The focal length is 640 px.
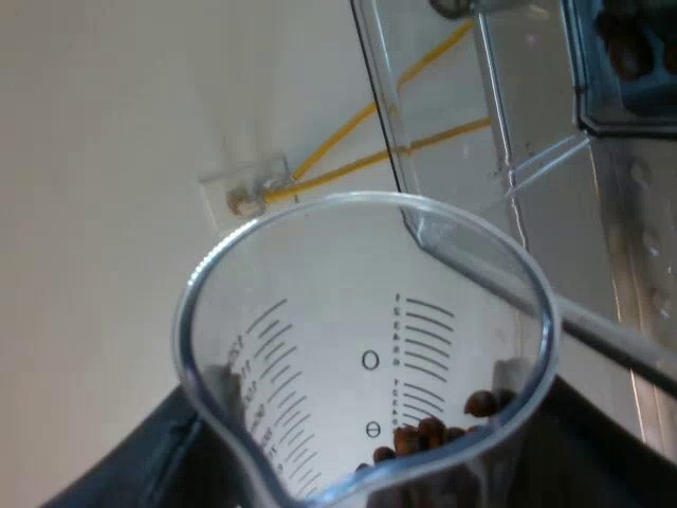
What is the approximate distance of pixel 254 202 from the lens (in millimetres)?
809

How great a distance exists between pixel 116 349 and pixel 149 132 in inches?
11.15

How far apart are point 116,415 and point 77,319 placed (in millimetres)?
139

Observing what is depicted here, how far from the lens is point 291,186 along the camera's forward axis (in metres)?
0.82

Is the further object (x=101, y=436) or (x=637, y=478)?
(x=101, y=436)

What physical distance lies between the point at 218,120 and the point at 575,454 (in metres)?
0.78

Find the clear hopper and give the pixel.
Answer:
[465, 106]

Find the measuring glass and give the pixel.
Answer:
(370, 349)

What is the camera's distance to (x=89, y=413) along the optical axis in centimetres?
85.3

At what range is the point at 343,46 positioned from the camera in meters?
0.81

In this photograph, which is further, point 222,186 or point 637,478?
point 222,186

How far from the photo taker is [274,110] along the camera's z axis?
2.680 feet

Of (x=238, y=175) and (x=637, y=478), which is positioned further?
(x=238, y=175)

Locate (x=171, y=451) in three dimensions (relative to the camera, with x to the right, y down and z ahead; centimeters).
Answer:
(-2.4, 2.4, 8.7)

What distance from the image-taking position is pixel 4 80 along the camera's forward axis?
0.77 metres

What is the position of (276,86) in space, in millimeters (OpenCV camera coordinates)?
(-89, -232, 812)

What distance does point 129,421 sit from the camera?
0.86 metres

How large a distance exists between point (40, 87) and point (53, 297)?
259 mm

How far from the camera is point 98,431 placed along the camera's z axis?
0.86 metres
